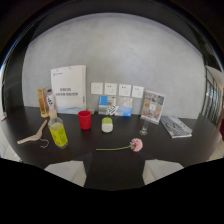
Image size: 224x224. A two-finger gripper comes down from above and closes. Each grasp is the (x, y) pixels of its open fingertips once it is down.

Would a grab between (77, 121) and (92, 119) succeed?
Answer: Yes

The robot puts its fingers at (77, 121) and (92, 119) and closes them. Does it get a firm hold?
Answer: Yes

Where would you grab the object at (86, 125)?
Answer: [[77, 121], [92, 120]]

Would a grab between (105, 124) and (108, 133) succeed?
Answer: No

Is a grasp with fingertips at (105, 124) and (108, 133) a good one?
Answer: No

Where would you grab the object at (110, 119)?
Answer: [[100, 125], [113, 125]]

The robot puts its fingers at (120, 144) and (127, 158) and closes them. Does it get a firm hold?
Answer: No

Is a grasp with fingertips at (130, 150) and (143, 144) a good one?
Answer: Yes

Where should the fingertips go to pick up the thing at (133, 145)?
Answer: [[130, 141], [138, 153]]

